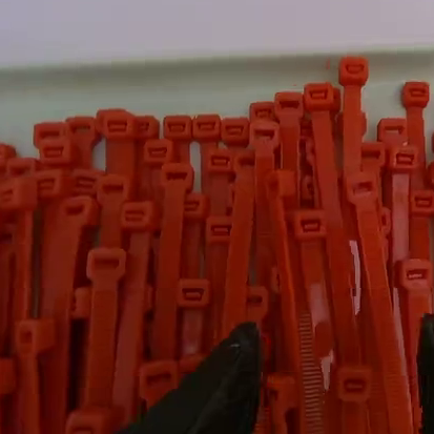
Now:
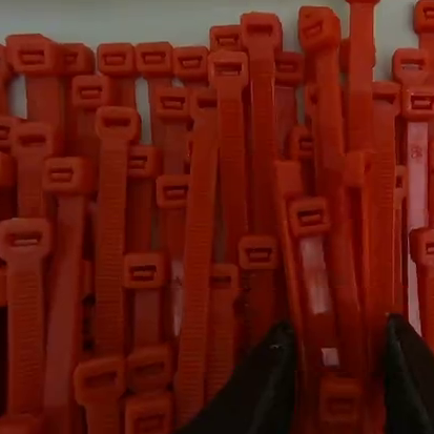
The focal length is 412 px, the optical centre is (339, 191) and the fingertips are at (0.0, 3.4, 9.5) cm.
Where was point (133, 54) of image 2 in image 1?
[191, 123]
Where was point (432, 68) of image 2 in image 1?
[415, 134]
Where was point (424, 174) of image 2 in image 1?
[405, 216]
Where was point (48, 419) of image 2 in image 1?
[115, 411]
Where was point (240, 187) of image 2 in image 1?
[271, 226]
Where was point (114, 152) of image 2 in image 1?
[173, 199]
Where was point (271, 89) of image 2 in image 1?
[296, 150]
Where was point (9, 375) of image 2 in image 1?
[88, 374]
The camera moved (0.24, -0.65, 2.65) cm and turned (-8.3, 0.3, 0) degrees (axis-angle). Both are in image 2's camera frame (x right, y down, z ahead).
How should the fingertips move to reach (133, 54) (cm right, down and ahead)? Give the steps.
In image 1: (191, 123)
Lens distortion: small
Corrected for the turn = (191, 123) rotated by (8.3, -0.3, 0) degrees = (183, 60)
Shift in x = 183 - 133 = 50 px
Pixels from centre = 183 - 339 = -156 px
Depth = (focal length * move right - pixels from centre * move ahead) / shift = (412 * 0.24 - (-156) * 2.65) / 50 = (98.88 - (-413.4)) / 50 = 512.28 / 50 = 10.2 cm
Right of the camera = (x - centre x) * depth / focal length = (133 - 339) * 10.2 / 412 = -5.1 cm
Down from the camera = (y - centre y) * depth / focal length = (54 - 191) * 10.2 / 412 = -3.4 cm
From the fingertips = (right, down, depth) - fingertips = (-5.1, -3.4, 10.2) - (0.0, 3.4, 9.5) = (-5.1, -6.8, 0.7) cm
Between the fingers? no
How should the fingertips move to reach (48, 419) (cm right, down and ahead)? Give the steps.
In image 1: (115, 411)
Lens distortion: small
Corrected for the turn = (115, 411) rotated by (8.3, -0.3, 0) degrees = (126, 340)
Shift in y = 340 - 419 = -79 px
Pixels from centre = 340 - 191 = 149 px
Depth = (focal length * move down - pixels from centre * move ahead) / shift = (412 * (-0.65) - 149 * 2.65) / (-79) = (-267.8 - 394.85) / (-79) = -662.65 / (-79) = 8.4 cm
Right of the camera = (x - centre x) * depth / focal length = (48 - 339) * 8.4 / 412 = -5.9 cm
Down from the camera = (y - centre y) * depth / focal length = (419 - 191) * 8.4 / 412 = 4.6 cm
From the fingertips = (right, down, depth) - fingertips = (-5.9, 4.6, 8.4) - (0.0, 3.4, 9.5) = (-5.9, 1.2, -1.1) cm
Between the fingers? no
